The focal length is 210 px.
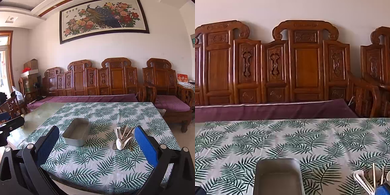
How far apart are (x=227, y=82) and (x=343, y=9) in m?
1.12

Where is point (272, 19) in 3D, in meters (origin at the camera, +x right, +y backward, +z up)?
(-0.156, -1.594, 0.642)

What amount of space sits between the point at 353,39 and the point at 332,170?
1322 millimetres

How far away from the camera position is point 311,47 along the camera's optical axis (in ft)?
5.25

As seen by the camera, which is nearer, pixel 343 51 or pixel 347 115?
pixel 347 115

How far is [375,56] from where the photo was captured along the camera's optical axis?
1616 mm

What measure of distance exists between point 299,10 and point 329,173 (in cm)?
137.1

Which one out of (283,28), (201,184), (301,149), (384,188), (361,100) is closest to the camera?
(384,188)

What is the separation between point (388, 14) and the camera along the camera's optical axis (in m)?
1.58

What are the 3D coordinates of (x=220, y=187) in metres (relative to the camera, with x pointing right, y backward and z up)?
(-0.207, -0.518, -0.251)

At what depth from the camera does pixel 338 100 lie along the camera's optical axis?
159.3cm

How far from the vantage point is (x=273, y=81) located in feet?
5.28

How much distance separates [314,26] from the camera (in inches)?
62.05

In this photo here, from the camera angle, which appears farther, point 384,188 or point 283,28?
point 283,28

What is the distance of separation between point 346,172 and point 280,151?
242mm

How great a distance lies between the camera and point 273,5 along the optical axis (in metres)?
1.57

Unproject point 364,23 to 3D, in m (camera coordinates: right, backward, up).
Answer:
(0.605, -1.606, 0.648)

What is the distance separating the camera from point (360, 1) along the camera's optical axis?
5.110 feet

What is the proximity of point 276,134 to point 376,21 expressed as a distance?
1.37 metres

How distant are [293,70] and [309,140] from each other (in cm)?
90.8

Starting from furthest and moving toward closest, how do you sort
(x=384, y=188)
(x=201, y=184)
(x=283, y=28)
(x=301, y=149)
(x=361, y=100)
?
(x=283, y=28), (x=361, y=100), (x=301, y=149), (x=201, y=184), (x=384, y=188)

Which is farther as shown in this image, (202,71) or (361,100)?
(202,71)

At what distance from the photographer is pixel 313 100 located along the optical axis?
162.3 centimetres
